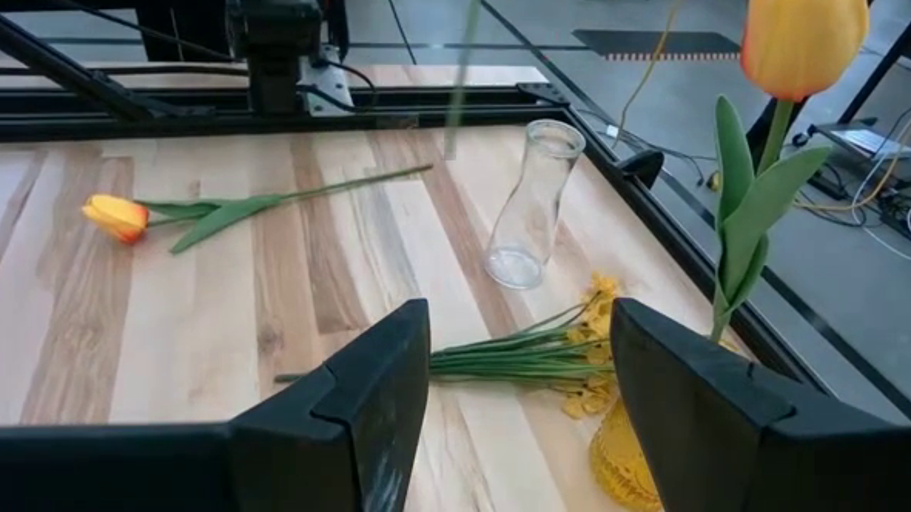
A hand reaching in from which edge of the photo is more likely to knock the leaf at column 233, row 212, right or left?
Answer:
Left.
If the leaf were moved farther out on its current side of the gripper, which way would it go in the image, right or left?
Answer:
Left.
